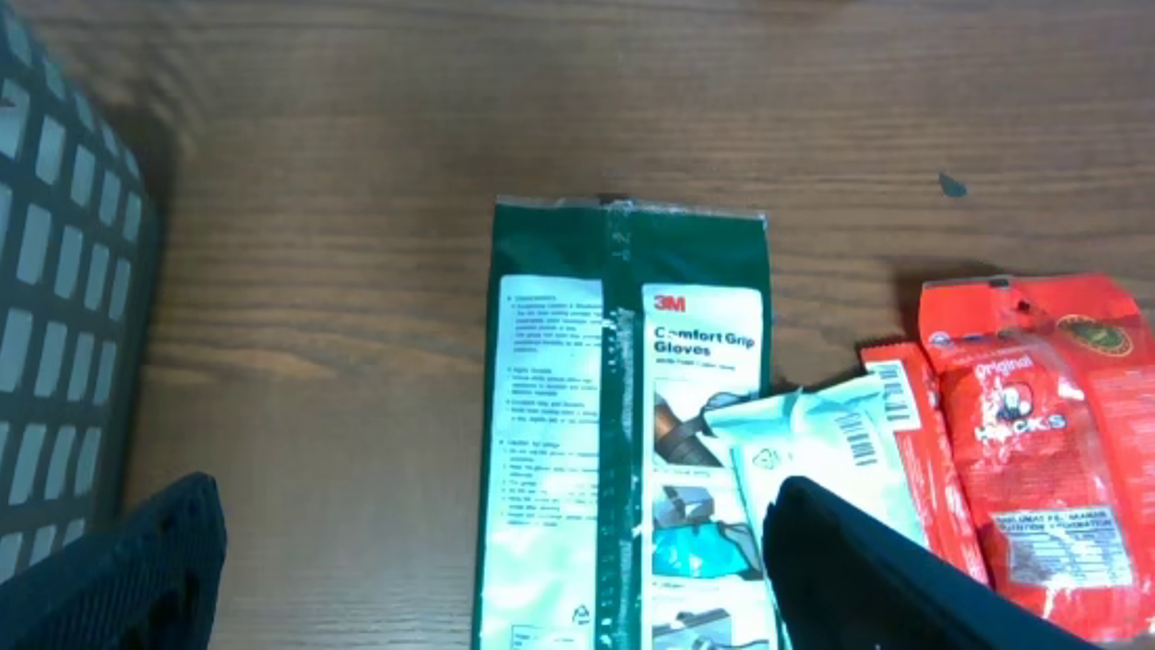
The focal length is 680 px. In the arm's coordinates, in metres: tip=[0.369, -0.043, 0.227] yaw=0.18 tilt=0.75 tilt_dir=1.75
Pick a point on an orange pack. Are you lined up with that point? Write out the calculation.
Orange pack: at (1040, 347)
Spot straight below the gripper: (486, 487)
Gap right in the picture ≈ 0.249 m
Gap up in the picture ≈ 0.062 m
Picture right, in the arm's axes = (cos(yaw), sin(yaw)) = (cos(0.18), sin(0.18)) = (0.984, 0.179)
Picture up, in the arm's axes = (-sin(yaw), cos(yaw)) = (-0.179, 0.984)
Move = gap right × picture right + gap up × picture up = 0.249 × (0.984, 0.179) + 0.062 × (-0.179, 0.984) = (0.234, 0.106) m
New position = tip + move = (0.369, -0.043) + (0.234, 0.106) = (0.603, 0.063) m
Length of the move = √(0.234² + 0.106²) = 0.257 m
Lined up (within 0.02 m)? 0.257 ≥ 0.02, so no
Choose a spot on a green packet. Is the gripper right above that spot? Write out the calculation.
Green packet: at (632, 313)
Spot straight below the gripper: (486, 487)
Gap right in the picture ≈ 0.070 m
Gap up in the picture ≈ 0.082 m
Picture right, in the arm's axes = (cos(yaw), sin(yaw)) = (cos(0.18), sin(0.18)) = (0.984, 0.179)
Picture up, in the arm's axes = (-sin(yaw), cos(yaw)) = (-0.179, 0.984)
Move = gap right × picture right + gap up × picture up = 0.070 × (0.984, 0.179) + 0.082 × (-0.179, 0.984) = (0.054, 0.093) m
New position = tip + move = (0.369, -0.043) + (0.054, 0.093) = (0.423, 0.050) m
Length of the move = √(0.054² + 0.093²) = 0.108 m
Lined up (within 0.02 m)? 0.108 ≥ 0.02, so no
